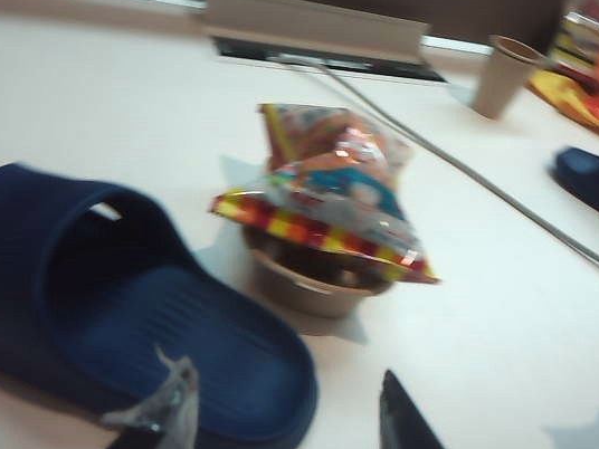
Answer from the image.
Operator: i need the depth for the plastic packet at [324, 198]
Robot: 12.2 inches from the camera.
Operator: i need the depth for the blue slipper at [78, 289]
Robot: 11.5 inches from the camera.
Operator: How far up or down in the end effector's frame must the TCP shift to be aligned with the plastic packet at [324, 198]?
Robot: The gripper should go 3.1 inches down.
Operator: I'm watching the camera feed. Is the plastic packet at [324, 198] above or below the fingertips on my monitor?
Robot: In the picture, the plastic packet at [324, 198] is above the fingertips.
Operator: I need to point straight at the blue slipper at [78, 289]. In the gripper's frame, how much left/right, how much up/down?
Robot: It's 5.5 inches left and 4.5 inches down in the gripper's frame.
